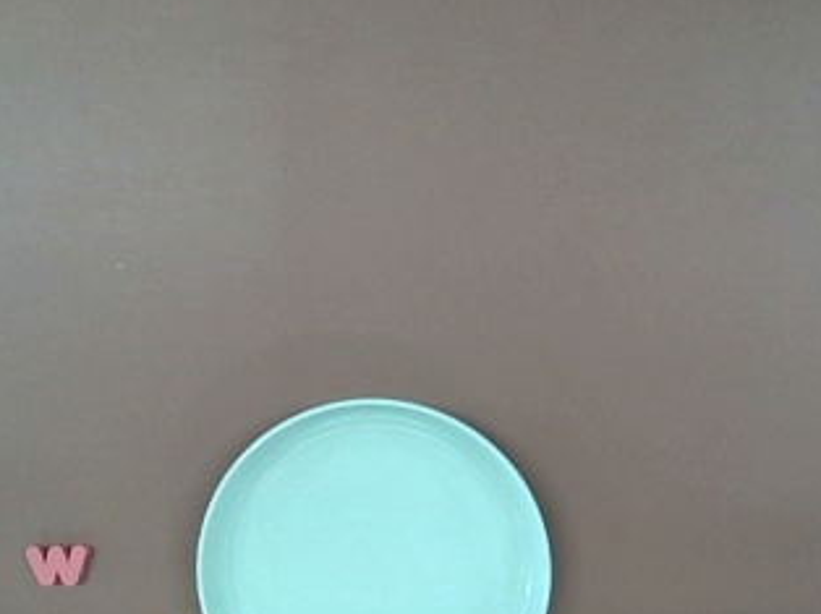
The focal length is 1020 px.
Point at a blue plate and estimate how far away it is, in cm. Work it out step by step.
Pixel: (375, 555)
Opposite edges: (197, 572), (550, 572)
Apparent size = 550 - 197 = 353 px
Physical size ≈ 19.8 cm
Distance = focal length · physical size / apparent size = 1020 · 19.8 / 353 = 57.2 cm
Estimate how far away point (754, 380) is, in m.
0.565
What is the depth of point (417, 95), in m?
0.556
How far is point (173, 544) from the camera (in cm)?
59.3
